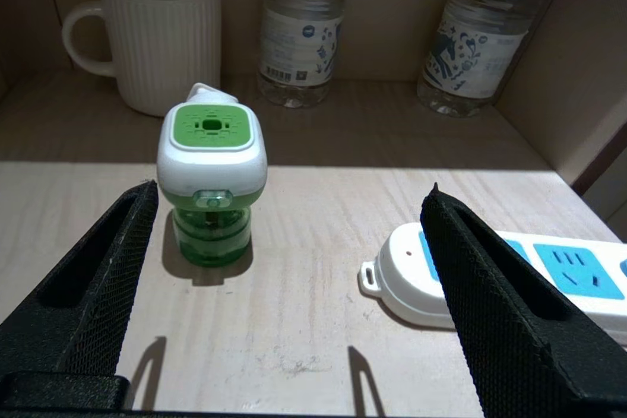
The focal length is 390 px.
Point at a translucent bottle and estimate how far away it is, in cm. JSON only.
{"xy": [302, 21], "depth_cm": 29.7}
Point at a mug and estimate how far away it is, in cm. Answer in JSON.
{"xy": [165, 31], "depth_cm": 27.6}
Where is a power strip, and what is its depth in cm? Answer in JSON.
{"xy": [589, 268], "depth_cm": 20.2}
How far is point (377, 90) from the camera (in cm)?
39.0
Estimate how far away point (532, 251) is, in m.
0.21
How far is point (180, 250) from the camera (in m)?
0.23
